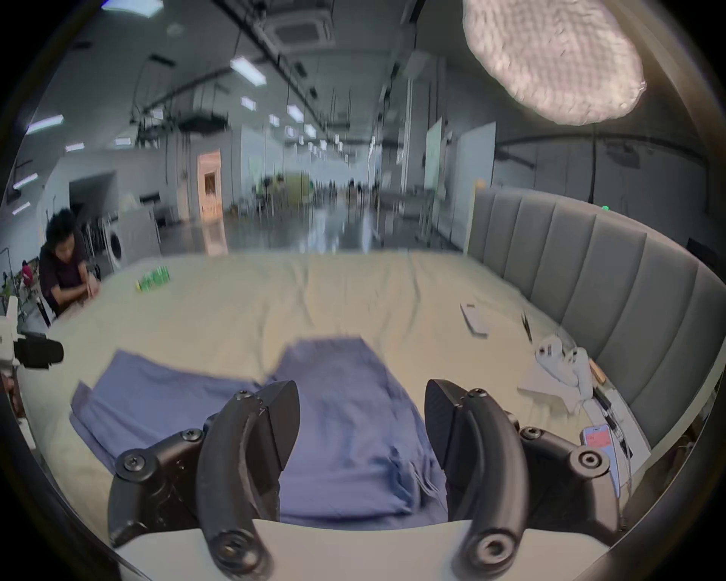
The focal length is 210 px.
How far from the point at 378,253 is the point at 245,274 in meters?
0.562

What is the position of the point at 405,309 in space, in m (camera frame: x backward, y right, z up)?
(-0.537, 0.108, -0.047)

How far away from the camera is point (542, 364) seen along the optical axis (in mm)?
337

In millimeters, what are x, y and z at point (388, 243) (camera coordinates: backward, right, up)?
(-3119, 378, 697)

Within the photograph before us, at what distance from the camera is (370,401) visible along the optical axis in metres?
0.293

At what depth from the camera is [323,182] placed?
6.476 metres

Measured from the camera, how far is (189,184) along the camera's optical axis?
5093mm

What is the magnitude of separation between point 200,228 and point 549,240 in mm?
6835

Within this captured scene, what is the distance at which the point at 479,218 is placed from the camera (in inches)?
33.88

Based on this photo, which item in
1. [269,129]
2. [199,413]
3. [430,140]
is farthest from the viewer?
[269,129]

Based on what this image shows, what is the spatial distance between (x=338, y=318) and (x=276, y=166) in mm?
7412

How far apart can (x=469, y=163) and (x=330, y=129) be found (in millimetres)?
5557

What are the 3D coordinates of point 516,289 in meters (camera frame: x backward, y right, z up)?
(-0.634, 0.539, 0.003)

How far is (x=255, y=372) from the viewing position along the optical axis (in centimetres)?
32.7

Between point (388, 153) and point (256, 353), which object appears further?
point (388, 153)

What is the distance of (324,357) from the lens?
0.350 m

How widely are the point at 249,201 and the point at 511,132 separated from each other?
30.642ft

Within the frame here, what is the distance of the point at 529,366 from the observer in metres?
0.345

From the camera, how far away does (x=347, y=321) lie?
0.483m

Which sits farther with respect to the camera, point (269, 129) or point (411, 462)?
point (269, 129)

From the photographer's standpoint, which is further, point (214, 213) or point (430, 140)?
point (214, 213)

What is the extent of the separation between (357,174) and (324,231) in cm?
388.6

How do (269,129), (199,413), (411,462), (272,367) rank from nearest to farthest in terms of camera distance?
(411,462), (199,413), (272,367), (269,129)
